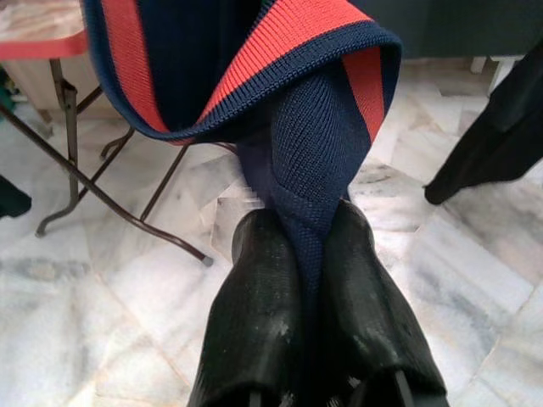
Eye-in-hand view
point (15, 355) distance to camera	82.0 centimeters
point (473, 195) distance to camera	102.9 centimeters
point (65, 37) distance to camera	34.8 centimeters
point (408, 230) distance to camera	96.3 centimeters
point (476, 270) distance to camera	86.3 centimeters
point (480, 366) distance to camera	71.9 centimeters
